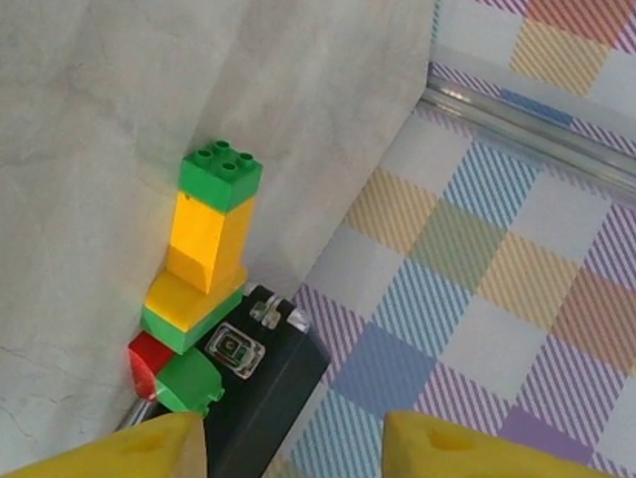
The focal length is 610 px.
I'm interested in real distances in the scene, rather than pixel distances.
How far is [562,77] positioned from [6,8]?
1.979 ft

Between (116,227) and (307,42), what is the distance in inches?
6.91

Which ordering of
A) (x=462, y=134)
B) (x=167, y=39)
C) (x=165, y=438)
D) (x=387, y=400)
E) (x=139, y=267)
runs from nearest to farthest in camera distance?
1. (x=165, y=438)
2. (x=167, y=39)
3. (x=139, y=267)
4. (x=387, y=400)
5. (x=462, y=134)

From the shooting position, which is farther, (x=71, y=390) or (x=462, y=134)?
(x=462, y=134)

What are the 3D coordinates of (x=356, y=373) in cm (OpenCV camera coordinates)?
(4.3, 15.0, 68.9)

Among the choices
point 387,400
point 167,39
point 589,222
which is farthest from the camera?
point 589,222

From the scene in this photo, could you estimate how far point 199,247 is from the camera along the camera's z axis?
13.23 inches

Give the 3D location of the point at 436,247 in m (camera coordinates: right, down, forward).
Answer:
(0.140, 0.009, 0.730)

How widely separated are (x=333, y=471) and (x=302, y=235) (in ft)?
0.87

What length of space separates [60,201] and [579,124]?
62.9 cm

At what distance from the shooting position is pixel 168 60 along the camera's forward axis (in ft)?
0.86

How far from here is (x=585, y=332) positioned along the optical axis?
68.2 cm

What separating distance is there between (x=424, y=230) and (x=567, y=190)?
17.7 cm

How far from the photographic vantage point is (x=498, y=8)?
609 millimetres

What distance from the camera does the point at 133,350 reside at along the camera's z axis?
1.199ft

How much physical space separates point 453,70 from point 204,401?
52.3cm

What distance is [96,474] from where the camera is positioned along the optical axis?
70mm

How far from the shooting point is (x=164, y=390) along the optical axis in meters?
0.38

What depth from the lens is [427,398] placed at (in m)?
0.68

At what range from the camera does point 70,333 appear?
30.0 cm

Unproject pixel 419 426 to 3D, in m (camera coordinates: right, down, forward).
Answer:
(0.014, 0.025, 0.084)

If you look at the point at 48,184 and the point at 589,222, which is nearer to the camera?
the point at 48,184

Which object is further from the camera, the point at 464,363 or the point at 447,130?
the point at 447,130
